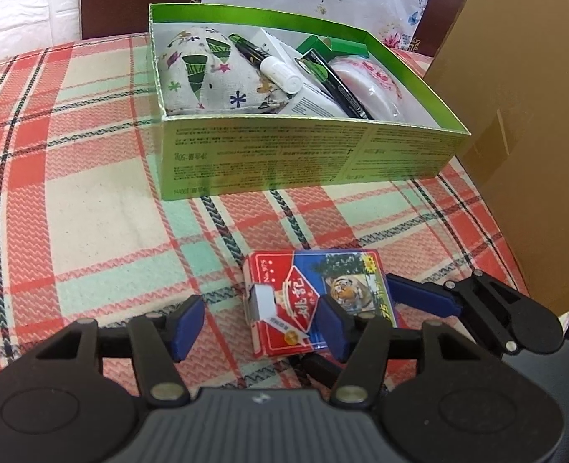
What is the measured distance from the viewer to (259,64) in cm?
22.1

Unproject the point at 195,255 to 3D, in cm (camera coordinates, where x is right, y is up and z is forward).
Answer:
(-5.1, -1.4, 17.6)

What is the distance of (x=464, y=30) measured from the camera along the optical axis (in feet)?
0.937

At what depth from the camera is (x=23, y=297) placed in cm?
12.8

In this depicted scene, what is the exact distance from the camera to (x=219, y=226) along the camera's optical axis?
0.628 feet

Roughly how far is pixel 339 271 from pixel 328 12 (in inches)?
18.71

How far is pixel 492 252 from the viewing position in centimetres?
26.2

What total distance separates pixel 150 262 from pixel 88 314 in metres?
0.047

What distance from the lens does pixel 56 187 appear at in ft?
0.562

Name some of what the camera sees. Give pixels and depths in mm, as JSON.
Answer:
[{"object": "fabric pouch", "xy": [209, 73], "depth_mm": 197}, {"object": "green box", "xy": [309, 161], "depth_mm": 207}, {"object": "plaid tabletop", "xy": [59, 211], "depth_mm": 163}]

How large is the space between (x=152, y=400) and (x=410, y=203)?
0.843 feet

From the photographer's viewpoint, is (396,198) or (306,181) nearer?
(306,181)

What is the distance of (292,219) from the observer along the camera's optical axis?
0.212m

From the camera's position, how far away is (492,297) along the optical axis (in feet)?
0.533

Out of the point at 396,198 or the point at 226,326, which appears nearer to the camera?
the point at 226,326

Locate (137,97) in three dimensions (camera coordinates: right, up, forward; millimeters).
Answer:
(-130, 122, 241)

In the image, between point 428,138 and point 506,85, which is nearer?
point 428,138

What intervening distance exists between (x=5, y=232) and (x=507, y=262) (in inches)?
17.03
